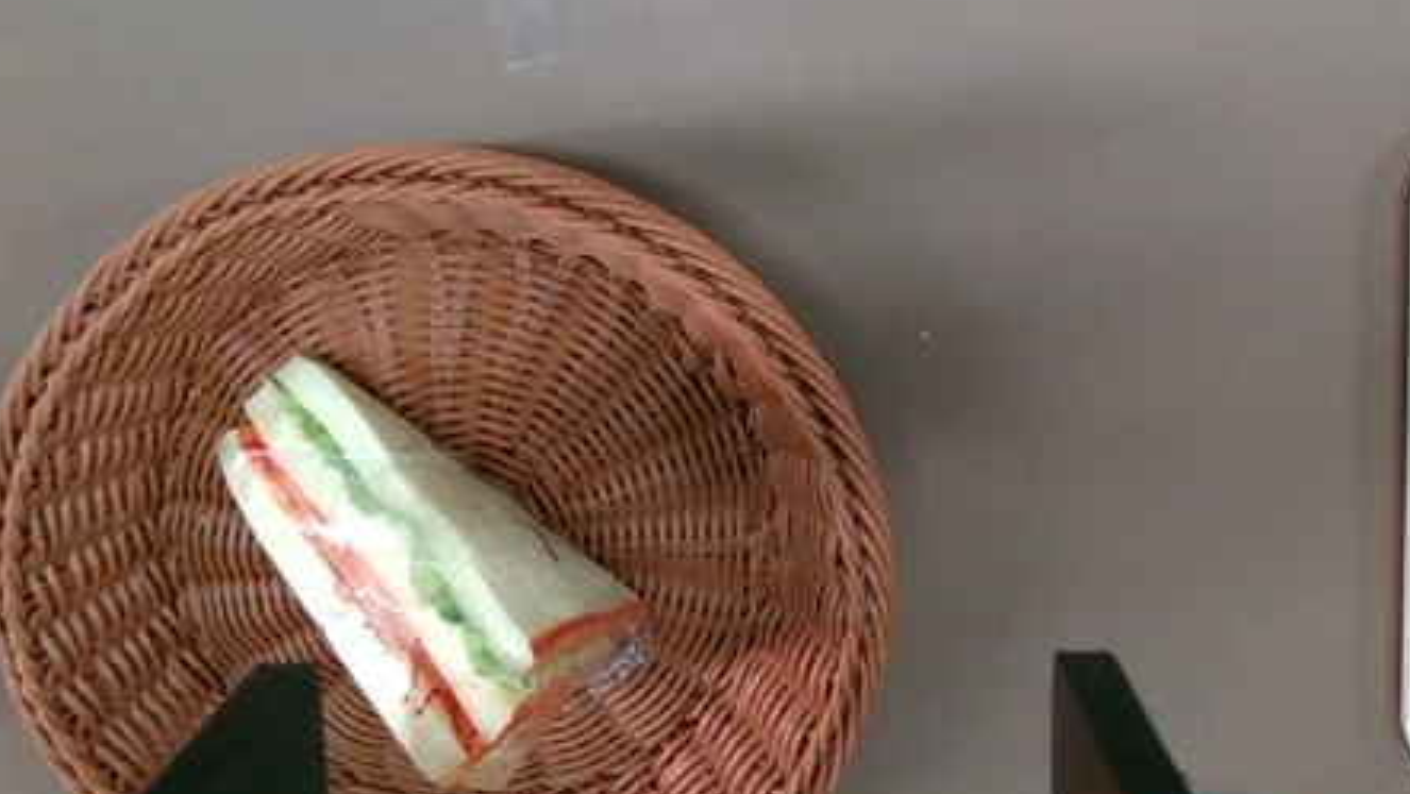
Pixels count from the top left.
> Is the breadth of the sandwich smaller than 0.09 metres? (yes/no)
Yes
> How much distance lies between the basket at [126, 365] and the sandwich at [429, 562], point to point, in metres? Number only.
0.131
